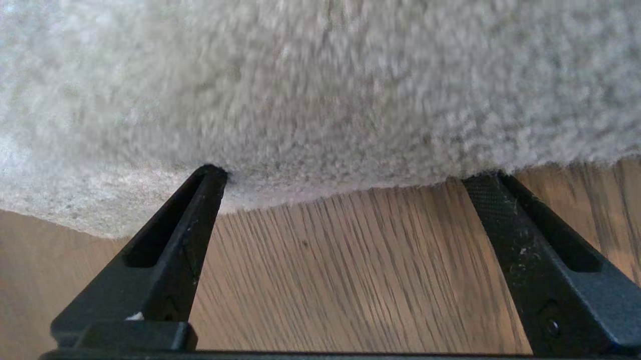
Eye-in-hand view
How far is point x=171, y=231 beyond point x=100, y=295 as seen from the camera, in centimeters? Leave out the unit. 2.2
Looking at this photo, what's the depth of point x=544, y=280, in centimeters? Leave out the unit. 7.5
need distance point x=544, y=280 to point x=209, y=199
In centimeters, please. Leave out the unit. 9.3
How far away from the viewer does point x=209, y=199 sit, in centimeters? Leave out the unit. 10.0
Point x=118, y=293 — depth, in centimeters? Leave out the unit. 6.6
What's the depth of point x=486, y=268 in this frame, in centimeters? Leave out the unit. 11.1
